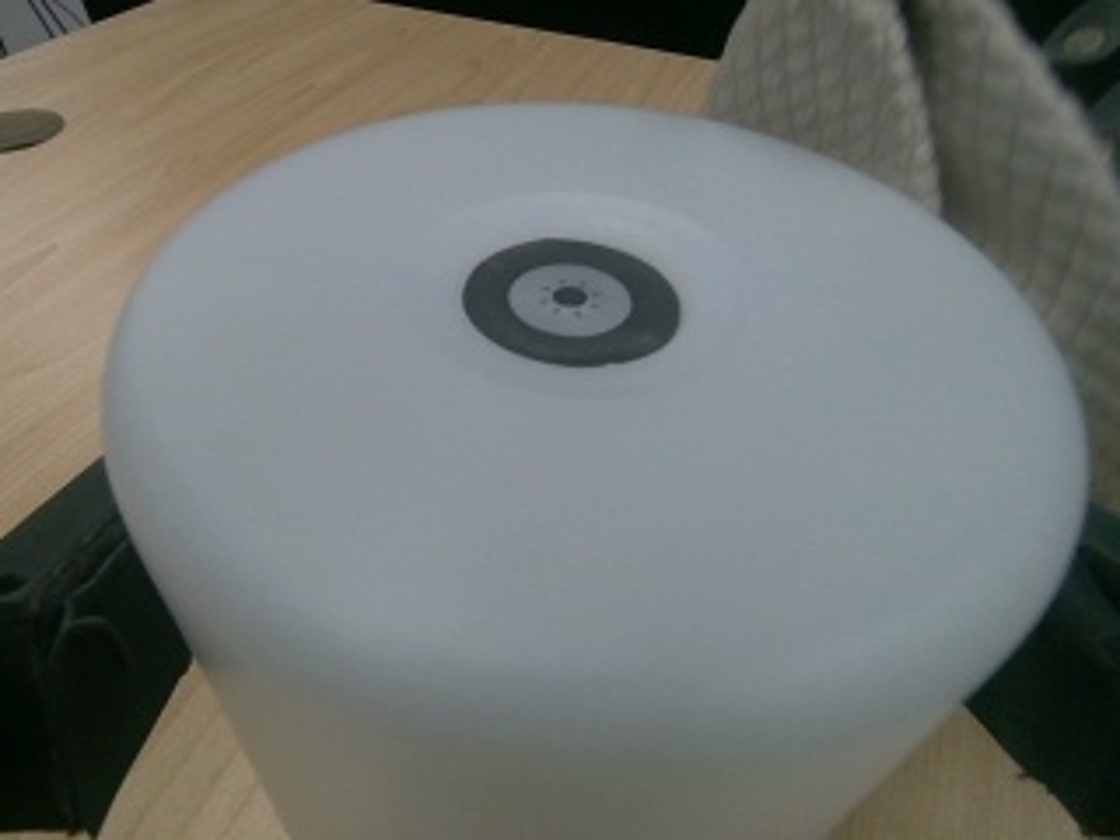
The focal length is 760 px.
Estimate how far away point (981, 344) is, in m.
0.060
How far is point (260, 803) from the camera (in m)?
0.150
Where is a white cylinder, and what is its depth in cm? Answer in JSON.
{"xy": [593, 474], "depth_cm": 5.0}
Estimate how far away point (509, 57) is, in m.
0.433
